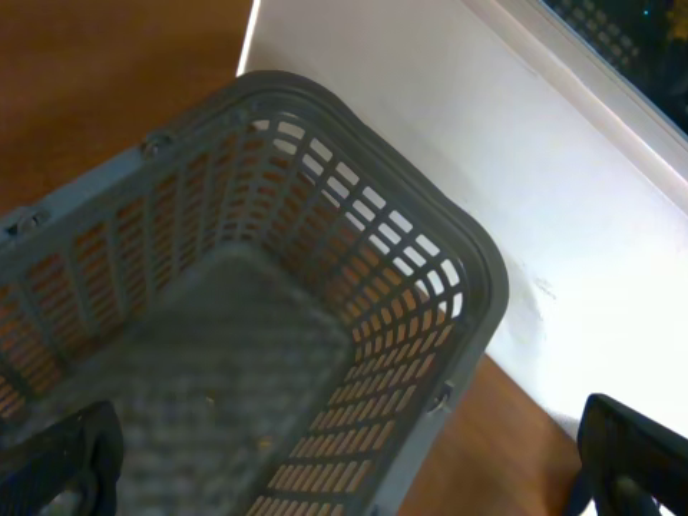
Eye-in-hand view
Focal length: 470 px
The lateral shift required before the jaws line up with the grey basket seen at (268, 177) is nine centimetres left.
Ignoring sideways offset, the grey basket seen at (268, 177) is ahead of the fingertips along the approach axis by forty-three centimetres.
